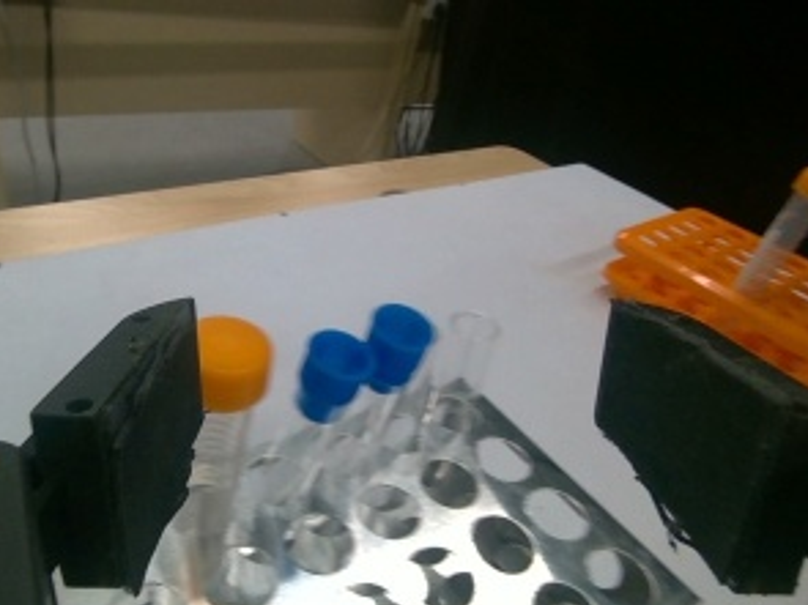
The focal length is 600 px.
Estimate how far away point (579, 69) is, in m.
1.317
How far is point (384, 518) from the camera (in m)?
0.168
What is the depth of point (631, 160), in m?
1.250
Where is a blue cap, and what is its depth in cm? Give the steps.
Position in the image: (338, 368)
Opposite edges: (309, 419), (350, 338)
Apparent span = sqrt((350 - 309)**2 + (419 - 338)**2) = 91 px
Real span ~ 2.2 cm
Depth = focal length * real span / apparent span = 600 * 2.2 / 91 = 14.5 cm
